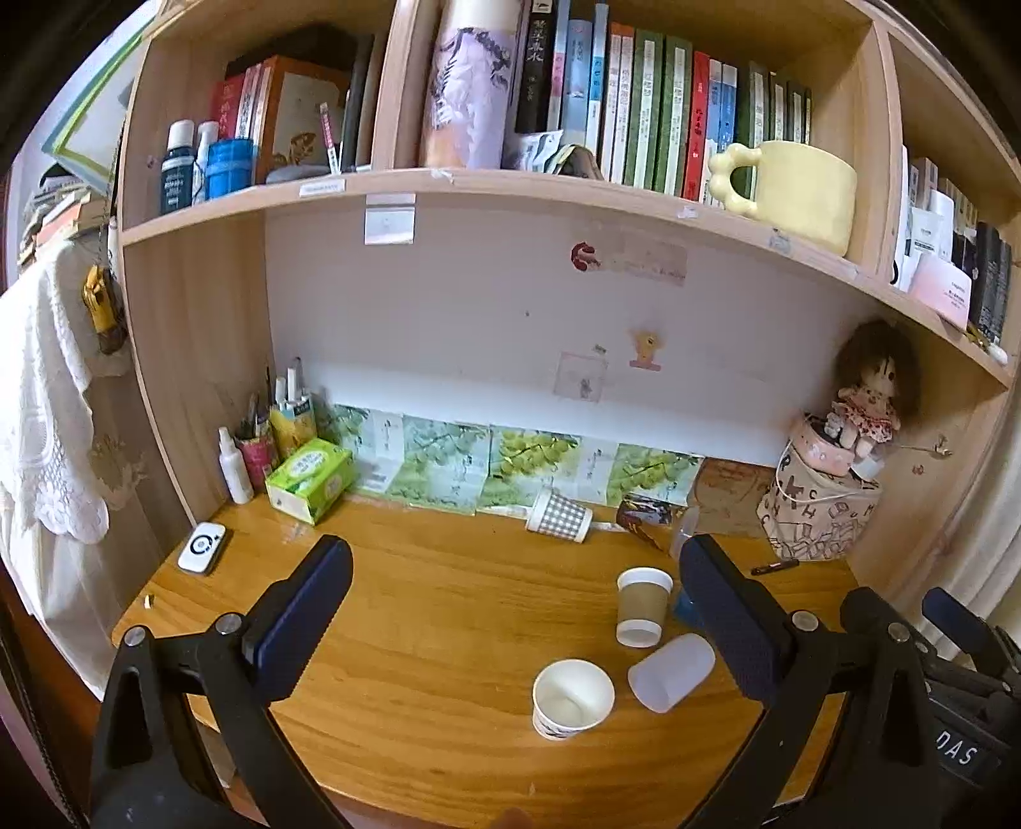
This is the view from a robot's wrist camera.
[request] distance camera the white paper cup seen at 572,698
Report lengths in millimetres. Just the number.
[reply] 321
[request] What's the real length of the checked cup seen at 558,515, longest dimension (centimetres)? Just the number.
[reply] 8.9
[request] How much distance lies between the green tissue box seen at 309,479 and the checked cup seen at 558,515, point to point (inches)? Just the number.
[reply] 14.4
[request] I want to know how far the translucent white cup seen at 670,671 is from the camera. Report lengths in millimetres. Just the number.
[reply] 322
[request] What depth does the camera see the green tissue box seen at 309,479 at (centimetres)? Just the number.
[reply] 52.0
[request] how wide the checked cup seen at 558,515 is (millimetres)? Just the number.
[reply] 60
